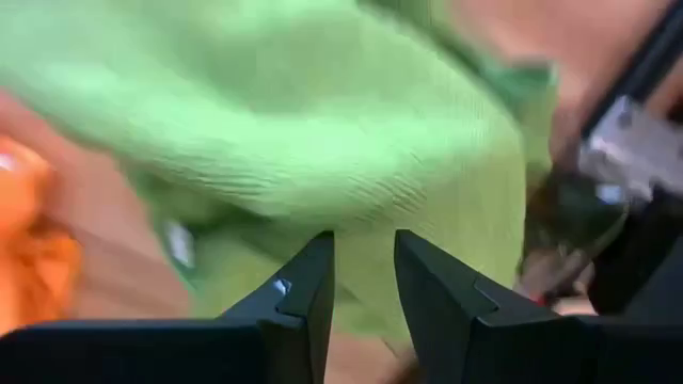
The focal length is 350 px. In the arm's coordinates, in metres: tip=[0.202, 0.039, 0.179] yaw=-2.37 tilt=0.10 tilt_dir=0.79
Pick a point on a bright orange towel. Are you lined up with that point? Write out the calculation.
Bright orange towel: pixel (38, 249)
Where the gripper would land: (374, 130)
Error right in the picture ≈ -0.301 m
Error up in the picture ≈ -0.107 m
Picture right, in the arm's axes = (cos(yaw), sin(yaw)) = (cos(-2.37), sin(-2.37)) = (-0.717, -0.697)
Picture up, in the arm's axes = (-sin(yaw), cos(yaw)) = (0.697, -0.717)
Move = error right × picture right + error up × picture up = -0.301 × (-0.717, -0.697) + (-0.107) × (0.697, -0.717) = (0.141, 0.287) m
New position = tip + move = (0.202, 0.039) + (0.141, 0.287) = (0.343, 0.326) m
Length of the move = √(0.141² + 0.287²) = 0.320 m
Lined up (within 0.02 m)? 0.320 ≥ 0.02, so no
